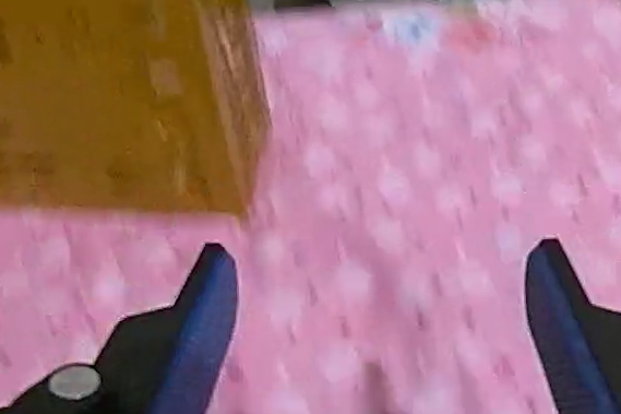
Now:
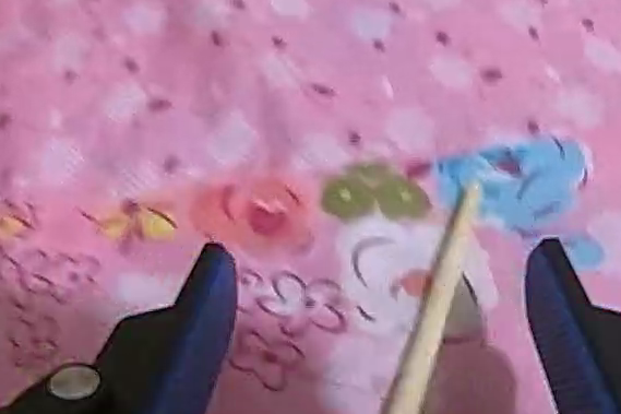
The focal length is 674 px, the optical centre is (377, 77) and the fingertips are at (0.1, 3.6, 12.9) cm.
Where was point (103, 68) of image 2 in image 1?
[319, 330]
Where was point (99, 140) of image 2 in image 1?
[322, 398]
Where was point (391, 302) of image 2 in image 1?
out of view
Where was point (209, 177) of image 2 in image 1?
out of view
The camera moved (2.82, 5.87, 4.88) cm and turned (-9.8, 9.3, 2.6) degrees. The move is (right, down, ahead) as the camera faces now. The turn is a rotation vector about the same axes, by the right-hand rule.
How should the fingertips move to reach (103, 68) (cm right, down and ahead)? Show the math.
Same point in image 1: (319, 330)
Lens distortion: too large to triangulate
Depth by eye ≈ 20.2 cm
Right of the camera ≈ -8.7 cm
Down from the camera ≈ -0.3 cm
From the fingertips = (right, down, depth) − fingertips = (-8.7, -0.3, 20.2) − (0.1, 3.6, 12.9) = (-8.8, -3.9, 7.3) cm
Would closing now pinch that exact spot? no
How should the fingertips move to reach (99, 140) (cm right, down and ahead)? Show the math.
Same point in image 1: (322, 398)
Lens distortion: too large to triangulate
Depth by eye ≈ 18.2 cm
Right of the camera ≈ -8.0 cm
Down from the camera ≈ 1.8 cm
From the fingertips = (right, down, depth) − fingertips = (-8.0, 1.8, 18.2) − (0.1, 3.6, 12.9) = (-8.1, -1.8, 5.3) cm
Would closing now pinch that exact spot? no
